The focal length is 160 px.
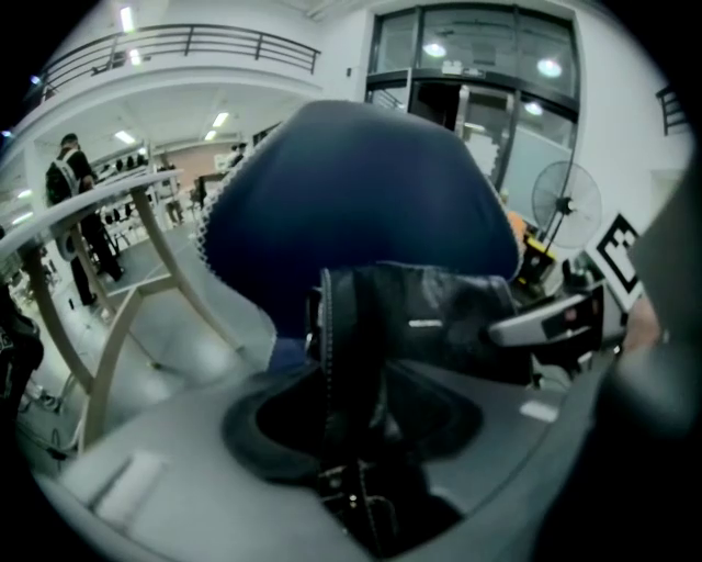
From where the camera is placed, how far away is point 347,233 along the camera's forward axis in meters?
0.202

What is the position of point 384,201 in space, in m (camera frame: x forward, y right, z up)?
(0.197, 0.041, 0.103)

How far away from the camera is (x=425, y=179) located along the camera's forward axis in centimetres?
19.4

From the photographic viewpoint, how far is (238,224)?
0.156m

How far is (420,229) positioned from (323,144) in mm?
169

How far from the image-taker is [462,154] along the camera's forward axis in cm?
19.1

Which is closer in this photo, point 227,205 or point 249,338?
point 227,205

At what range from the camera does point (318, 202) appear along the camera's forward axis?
7.20 inches

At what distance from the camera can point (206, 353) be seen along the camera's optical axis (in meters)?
0.644

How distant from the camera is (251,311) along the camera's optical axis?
90.5 centimetres

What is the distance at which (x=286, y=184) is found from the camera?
16.8 cm

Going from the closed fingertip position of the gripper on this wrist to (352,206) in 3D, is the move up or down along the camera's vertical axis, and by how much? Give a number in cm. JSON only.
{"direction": "up", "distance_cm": 14.6}

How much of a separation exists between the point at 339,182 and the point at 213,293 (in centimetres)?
127.5

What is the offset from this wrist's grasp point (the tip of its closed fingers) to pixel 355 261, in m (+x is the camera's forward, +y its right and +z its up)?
(0.107, -0.003, 0.080)

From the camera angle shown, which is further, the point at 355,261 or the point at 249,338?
the point at 249,338

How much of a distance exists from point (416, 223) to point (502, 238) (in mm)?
156

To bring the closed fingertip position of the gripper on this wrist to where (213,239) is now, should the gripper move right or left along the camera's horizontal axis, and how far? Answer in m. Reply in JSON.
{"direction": "left", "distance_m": 0.157}

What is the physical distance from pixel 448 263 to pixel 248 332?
3.115 ft

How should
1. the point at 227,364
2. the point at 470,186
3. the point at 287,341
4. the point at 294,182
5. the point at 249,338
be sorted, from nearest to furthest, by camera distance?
the point at 294,182 < the point at 470,186 < the point at 287,341 < the point at 227,364 < the point at 249,338

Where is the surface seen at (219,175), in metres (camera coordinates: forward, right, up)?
(0.554, -0.602, 0.486)

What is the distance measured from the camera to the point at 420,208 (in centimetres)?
20.6

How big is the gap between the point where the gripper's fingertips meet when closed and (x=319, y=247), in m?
0.142

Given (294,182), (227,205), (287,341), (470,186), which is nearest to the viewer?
(227,205)

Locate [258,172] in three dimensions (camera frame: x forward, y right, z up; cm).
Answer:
(15.3, -10.7, 12.4)

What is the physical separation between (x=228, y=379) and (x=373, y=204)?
877 millimetres

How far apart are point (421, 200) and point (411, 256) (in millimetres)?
79

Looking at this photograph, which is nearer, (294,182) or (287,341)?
(294,182)
